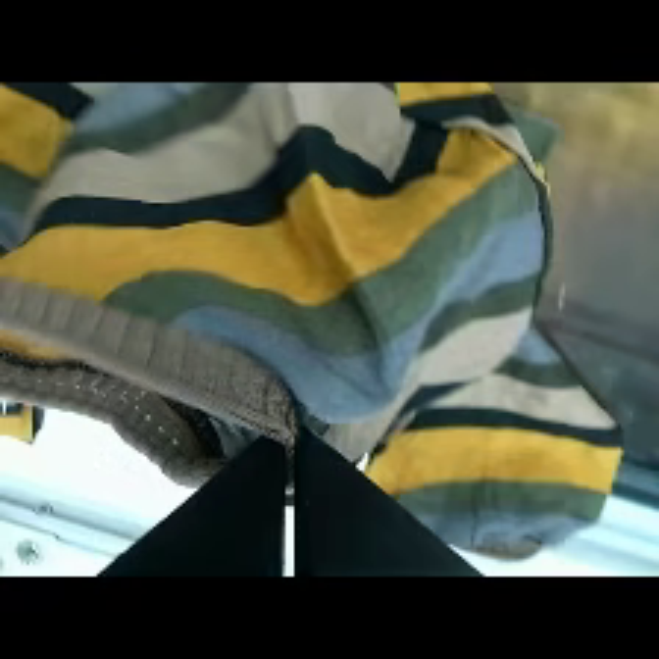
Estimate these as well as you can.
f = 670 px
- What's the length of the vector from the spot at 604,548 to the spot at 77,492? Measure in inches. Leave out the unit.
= 12.8
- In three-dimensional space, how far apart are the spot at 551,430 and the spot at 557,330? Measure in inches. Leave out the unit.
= 2.3
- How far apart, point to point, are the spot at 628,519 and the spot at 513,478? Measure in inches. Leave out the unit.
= 2.9
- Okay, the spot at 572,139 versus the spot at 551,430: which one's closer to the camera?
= spot at 572,139
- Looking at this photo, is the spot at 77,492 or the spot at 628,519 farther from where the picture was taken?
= spot at 77,492
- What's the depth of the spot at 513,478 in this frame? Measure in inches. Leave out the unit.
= 14.6
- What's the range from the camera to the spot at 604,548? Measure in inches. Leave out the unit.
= 15.5
